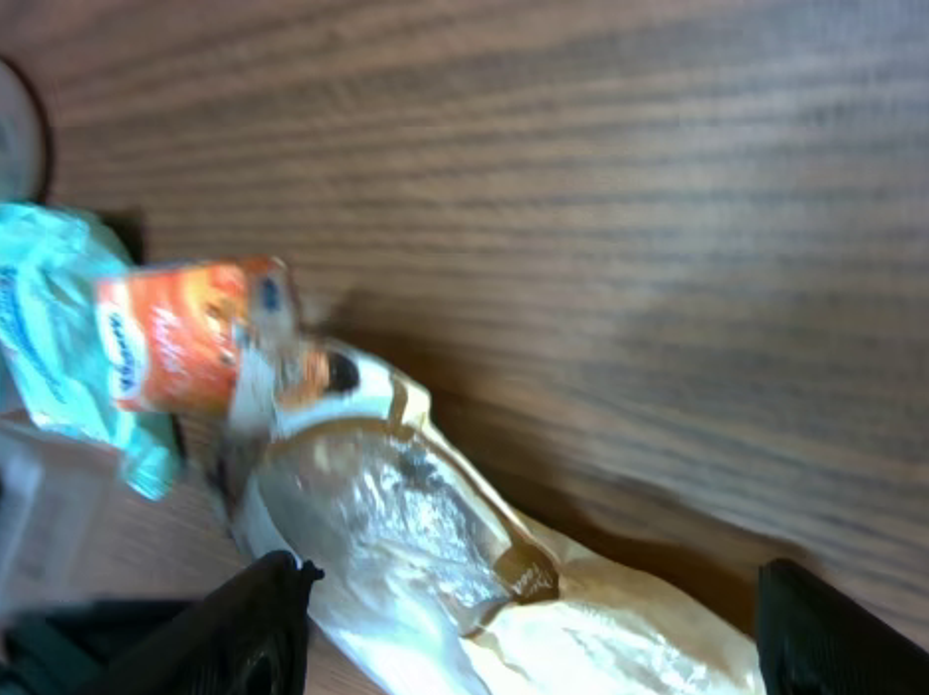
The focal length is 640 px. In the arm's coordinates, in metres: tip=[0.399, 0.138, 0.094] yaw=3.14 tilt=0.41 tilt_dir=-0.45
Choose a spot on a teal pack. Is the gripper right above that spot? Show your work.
Teal pack: at (44, 250)
Spot straight below the gripper: (674, 393)
Offset right in the image ~ -0.230 m
Offset up in the image ~ 0.036 m
Image right, in the arm's axes = (cos(yaw), sin(yaw)) = (cos(3.14), sin(3.14)) = (-1.000, 0.002)
Image up, in the arm's axes = (-sin(yaw), cos(yaw)) = (-0.002, -1.000)
Move = offset right * image right + offset up * image up = -0.230 * (-1.000, 0.002) + 0.036 * (-0.002, -1.000) = (0.230, -0.036) m
Goal = tip + move = (0.399, 0.138) + (0.230, -0.036) = (0.629, 0.102) m
Distance to move = sqrt(0.230**2 + (-0.036)**2) = 0.233 m
Lined up (within 0.02 m)? 0.233 >= 0.02, so no
